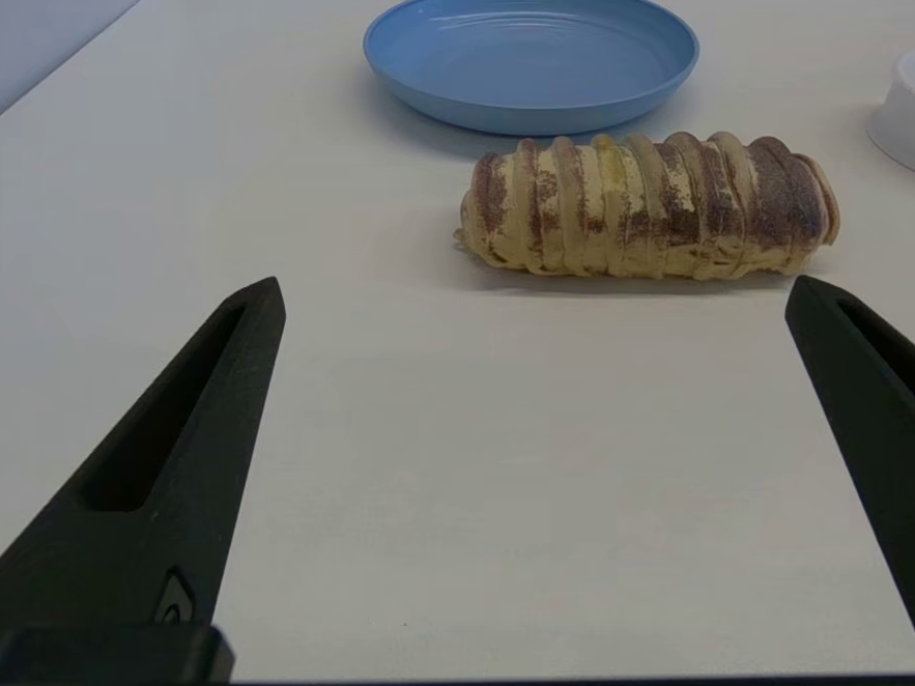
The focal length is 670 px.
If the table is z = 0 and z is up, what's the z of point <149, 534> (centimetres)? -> 10.8
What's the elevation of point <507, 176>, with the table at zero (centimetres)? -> 3.6
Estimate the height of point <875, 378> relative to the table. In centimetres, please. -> 10.4
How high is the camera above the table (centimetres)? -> 17.1
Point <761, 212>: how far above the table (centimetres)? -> 3.0
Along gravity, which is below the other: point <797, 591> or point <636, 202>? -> point <797, 591>
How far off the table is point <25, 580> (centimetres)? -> 10.9
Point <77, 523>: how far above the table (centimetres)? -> 10.8
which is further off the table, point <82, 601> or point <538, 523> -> point <82, 601>
